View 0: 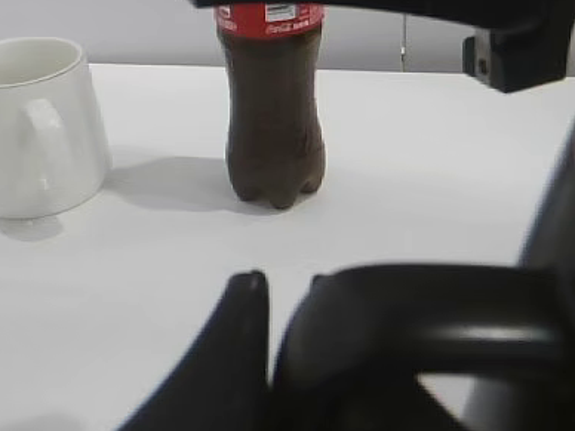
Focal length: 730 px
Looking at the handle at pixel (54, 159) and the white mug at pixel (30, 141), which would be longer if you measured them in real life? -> white mug
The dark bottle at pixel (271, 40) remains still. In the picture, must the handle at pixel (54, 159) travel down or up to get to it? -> up
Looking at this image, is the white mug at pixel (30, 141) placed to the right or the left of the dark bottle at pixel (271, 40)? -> left
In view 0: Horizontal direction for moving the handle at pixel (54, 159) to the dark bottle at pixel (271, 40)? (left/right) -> right
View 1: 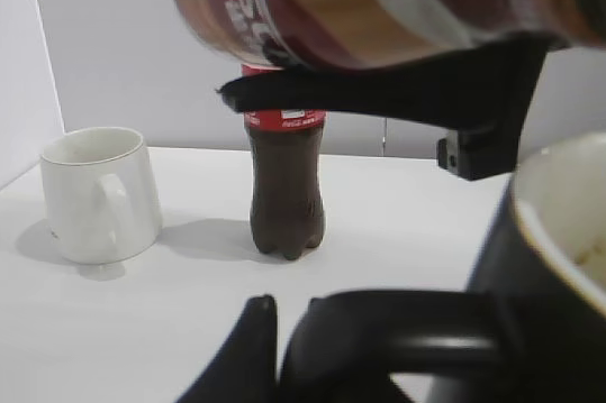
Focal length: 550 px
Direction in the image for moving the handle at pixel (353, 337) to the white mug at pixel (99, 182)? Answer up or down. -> up
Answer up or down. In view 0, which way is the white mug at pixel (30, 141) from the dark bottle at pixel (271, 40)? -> down
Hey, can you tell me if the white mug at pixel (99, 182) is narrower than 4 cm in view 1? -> no
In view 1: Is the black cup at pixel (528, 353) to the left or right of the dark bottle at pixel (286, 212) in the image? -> right
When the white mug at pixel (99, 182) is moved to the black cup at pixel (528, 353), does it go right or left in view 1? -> right
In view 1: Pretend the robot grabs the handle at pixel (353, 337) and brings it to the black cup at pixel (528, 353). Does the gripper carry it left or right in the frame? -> right
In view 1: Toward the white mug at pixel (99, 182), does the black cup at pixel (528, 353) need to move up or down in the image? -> up
